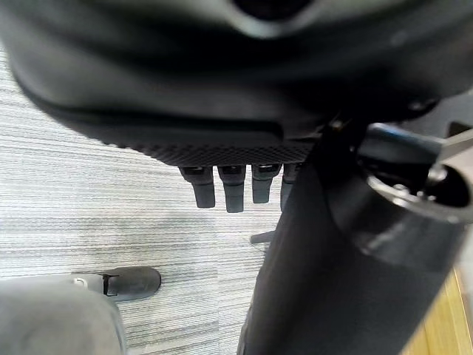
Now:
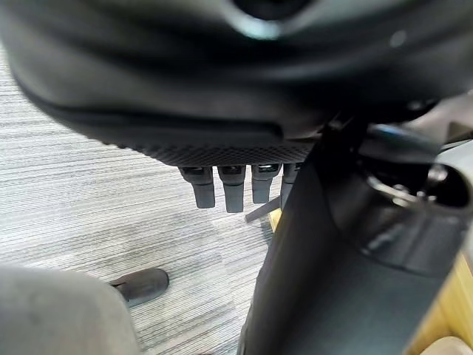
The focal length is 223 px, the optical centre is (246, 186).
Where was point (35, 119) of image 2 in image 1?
hidden
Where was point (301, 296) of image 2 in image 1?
on the gripper
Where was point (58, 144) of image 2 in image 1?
hidden
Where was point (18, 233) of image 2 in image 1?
[31, 202]
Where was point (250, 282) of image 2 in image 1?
[238, 304]
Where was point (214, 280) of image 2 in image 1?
[204, 294]
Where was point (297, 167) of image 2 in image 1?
on the gripper
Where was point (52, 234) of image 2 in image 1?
[63, 210]
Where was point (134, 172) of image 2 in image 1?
[154, 169]
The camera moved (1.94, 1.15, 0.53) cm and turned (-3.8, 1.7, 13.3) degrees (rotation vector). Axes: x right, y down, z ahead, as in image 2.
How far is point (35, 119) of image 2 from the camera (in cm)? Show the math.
Match in image 1: hidden, so can't triangulate
Depth by eye ≈ 49.0 cm
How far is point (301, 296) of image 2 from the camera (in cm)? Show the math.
Match in image 1: it moves with the camera, so can't triangulate
Depth by eye ≈ 6.5 cm
